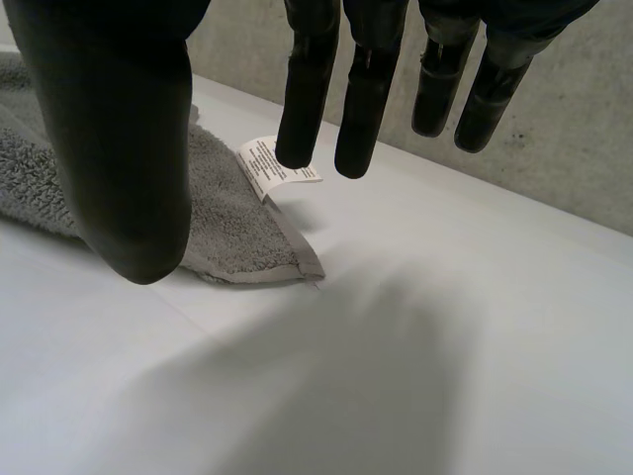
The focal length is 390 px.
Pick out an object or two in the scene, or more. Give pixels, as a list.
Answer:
- label [268,166]

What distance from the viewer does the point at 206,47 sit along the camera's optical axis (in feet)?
2.697

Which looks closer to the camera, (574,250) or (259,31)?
(574,250)

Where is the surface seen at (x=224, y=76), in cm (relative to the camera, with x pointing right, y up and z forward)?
(-18.7, 33.0, 81.4)

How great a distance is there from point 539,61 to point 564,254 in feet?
0.949

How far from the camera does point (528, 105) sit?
1.773ft

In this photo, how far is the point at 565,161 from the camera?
0.534 m

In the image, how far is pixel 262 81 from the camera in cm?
76.7

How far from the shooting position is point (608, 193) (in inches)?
20.31

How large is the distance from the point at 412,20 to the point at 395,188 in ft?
1.040

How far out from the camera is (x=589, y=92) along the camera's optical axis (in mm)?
501

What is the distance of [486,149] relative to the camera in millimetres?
584

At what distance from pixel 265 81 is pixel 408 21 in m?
0.295

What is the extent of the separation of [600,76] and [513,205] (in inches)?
7.57

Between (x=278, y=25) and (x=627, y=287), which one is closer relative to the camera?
(x=627, y=287)

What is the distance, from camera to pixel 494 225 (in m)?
0.417

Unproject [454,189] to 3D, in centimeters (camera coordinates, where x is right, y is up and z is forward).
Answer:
(18.4, 5.8, 50.5)

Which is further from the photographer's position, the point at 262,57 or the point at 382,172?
the point at 262,57
